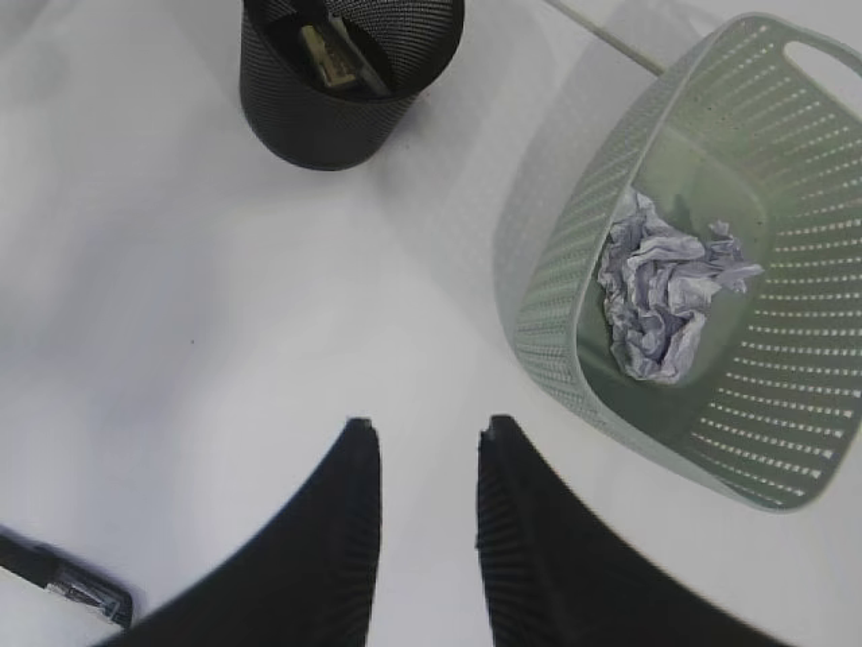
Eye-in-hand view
**Looking at this frame, should the TCP go left to align with the basket at [734, 138]?**
No.

**Distance from the jaw tips to the basket at [734, 138] along the approach axis in cm? Tell me briefly.**
About 28.9 centimeters, forward only.

